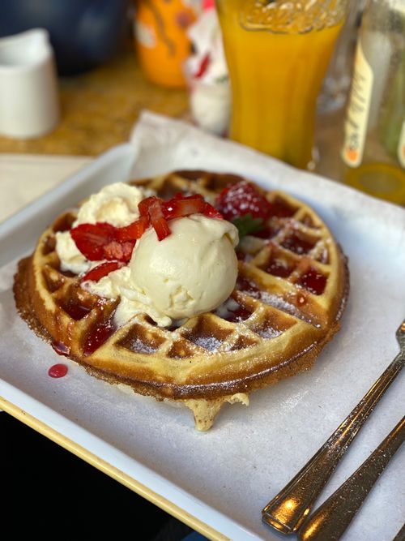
Query: Camera-to-scoop of ice cream at (175, 271) range?
Result: 500 mm
Query: Camera-to-strawberry half at (101, 242) range?
Result: 541 mm
Query: Camera-to-sliced strawberry at (243, 202) range?
Result: 579 mm
Query: Camera-to-bottle label at (358, 111) range?
Result: 654 mm
Query: Camera-to-spot at (180, 311) range?
Result: 514 mm
Query: Camera-to-waffle at (206, 341) range?
Result: 518 mm
Query: Estimate how far from the lens the spot at (150, 30) is.
Result: 816 mm
Query: Estimate how far the scoop of ice cream at (175, 271) lies from the waffle at (206, 341) in the physical scene.
Result: 44 mm
